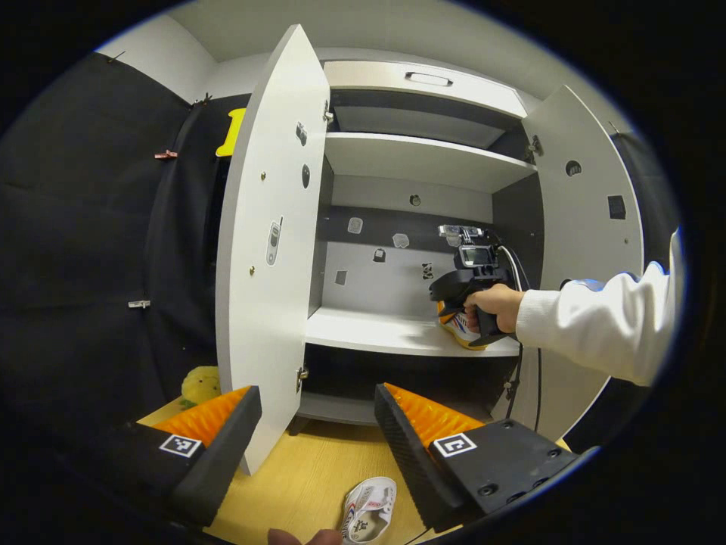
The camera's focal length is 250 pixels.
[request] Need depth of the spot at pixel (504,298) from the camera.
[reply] Approximately 30.0 cm.
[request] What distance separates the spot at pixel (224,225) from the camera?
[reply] I'd estimate 16.2 cm.
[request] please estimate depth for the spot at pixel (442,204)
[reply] Roughly 65.8 cm from the viewpoint.
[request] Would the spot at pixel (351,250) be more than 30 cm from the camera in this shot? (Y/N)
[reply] Y.
